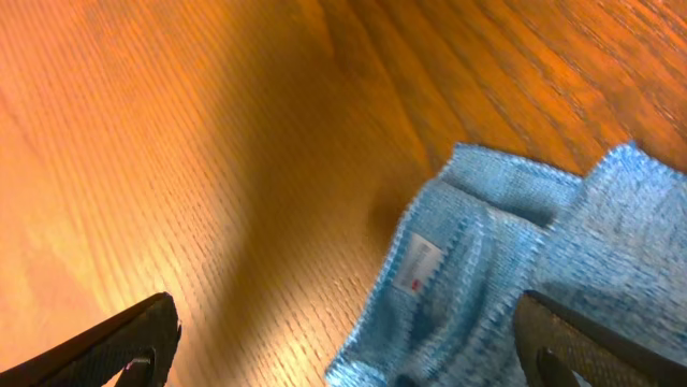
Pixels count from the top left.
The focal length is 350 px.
left or right of the gripper, the small white tag?
right

Could you tell me the side and height adjustment to line the gripper up with the cloth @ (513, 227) (meters)?
right by 0.07 / up by 0.00

Estimate how much forward motion is left before the fingertips draw even with the small white tag. (Unit: meters)
0.05

What distance along the pointing axis separates the jaws from the cloth (meters)?
0.04

